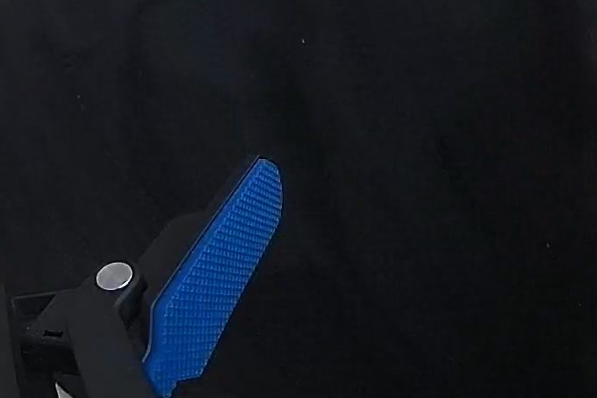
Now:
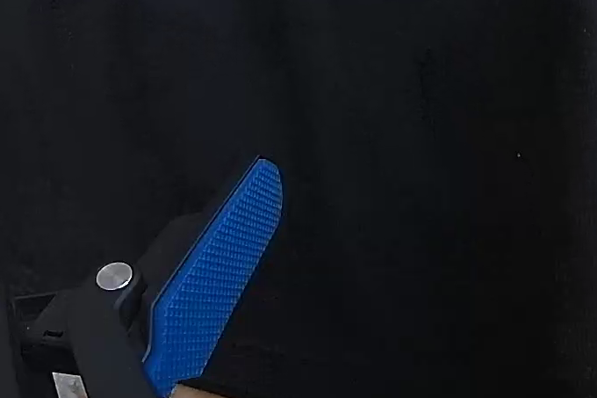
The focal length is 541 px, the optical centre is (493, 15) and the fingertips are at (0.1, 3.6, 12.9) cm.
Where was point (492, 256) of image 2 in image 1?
[521, 336]
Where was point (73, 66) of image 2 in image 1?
[84, 124]
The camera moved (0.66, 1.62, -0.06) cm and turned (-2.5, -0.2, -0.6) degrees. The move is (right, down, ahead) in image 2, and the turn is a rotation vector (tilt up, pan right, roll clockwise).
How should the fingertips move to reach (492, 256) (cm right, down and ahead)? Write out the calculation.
In image 1: (521, 336)
Lens distortion: too large to triangulate
Depth ~ 11.6 cm
Right of the camera ~ 0.0 cm
Down from the camera ~ 5.6 cm
From the fingertips = (right, down, depth) - fingertips = (0.0, 5.6, 11.6) - (0.1, 3.6, 12.9) = (-0.1, 2.0, -1.3) cm
Between the fingers? maybe
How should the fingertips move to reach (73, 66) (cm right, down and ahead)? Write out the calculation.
In image 1: (84, 124)
Lens distortion: too large to triangulate
Depth ~ 17.2 cm
Right of the camera ~ -17.3 cm
Down from the camera ~ 2.1 cm
From the fingertips = (right, down, depth) - fingertips = (-17.3, 2.1, 17.2) - (0.1, 3.6, 12.9) = (-17.4, -1.5, 4.3) cm
Between the fingers? no
